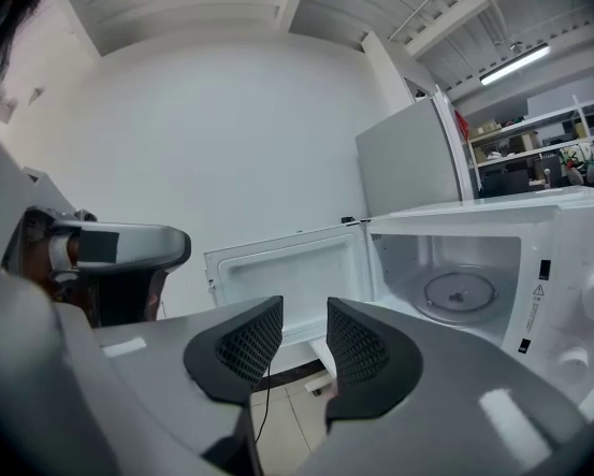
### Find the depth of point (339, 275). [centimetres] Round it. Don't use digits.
Thirty-five centimetres.

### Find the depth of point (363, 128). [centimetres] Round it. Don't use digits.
Ninety-five centimetres.

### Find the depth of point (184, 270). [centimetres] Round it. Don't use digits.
Seventy centimetres.

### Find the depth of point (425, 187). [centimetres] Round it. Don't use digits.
Fifty-five centimetres.

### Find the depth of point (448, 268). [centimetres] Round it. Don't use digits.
Thirty-six centimetres.

